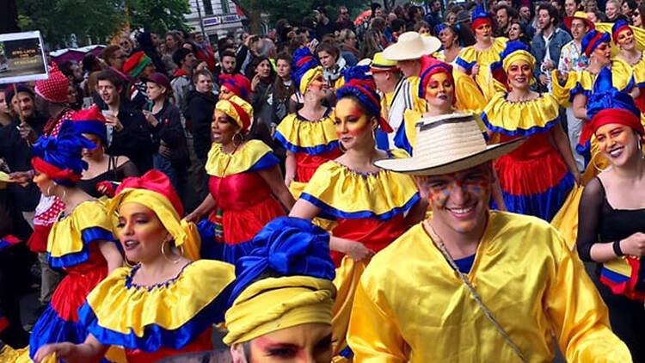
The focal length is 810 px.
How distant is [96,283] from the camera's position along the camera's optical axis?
4965mm

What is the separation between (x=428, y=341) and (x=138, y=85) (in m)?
8.07

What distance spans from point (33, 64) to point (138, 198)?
4913 millimetres

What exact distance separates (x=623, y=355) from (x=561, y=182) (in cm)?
474

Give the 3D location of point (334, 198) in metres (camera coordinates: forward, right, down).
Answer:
(4.96, 0.08, 0.10)

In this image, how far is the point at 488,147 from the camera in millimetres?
3047

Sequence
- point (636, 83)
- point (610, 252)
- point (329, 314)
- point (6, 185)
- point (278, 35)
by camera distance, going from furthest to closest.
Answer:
point (278, 35), point (636, 83), point (6, 185), point (610, 252), point (329, 314)

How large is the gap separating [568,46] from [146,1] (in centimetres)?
2632

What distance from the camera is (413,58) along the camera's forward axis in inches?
312

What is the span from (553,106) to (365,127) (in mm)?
2893

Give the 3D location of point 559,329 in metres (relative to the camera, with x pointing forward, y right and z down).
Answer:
(3.09, 0.90, 0.56)

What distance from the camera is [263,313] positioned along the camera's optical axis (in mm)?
2248

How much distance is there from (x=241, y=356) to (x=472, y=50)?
29.7ft

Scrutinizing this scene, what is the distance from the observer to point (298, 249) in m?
2.37

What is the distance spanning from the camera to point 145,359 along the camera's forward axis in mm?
4164

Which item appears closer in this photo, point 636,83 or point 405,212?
point 405,212

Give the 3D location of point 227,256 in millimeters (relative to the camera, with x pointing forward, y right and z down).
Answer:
(6973, -816, 646)

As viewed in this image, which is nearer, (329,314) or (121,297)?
(329,314)

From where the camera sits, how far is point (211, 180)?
22.2ft

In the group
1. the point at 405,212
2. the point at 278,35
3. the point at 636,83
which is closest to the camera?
the point at 405,212

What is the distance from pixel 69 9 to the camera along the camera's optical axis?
20203 millimetres

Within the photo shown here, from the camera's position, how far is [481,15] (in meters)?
10.9

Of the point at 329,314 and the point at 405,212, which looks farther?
the point at 405,212
